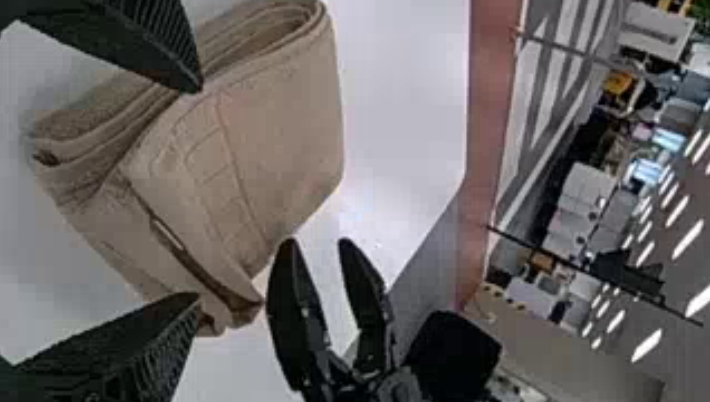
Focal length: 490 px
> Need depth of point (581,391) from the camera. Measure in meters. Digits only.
4.56
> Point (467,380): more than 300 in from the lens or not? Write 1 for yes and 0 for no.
0
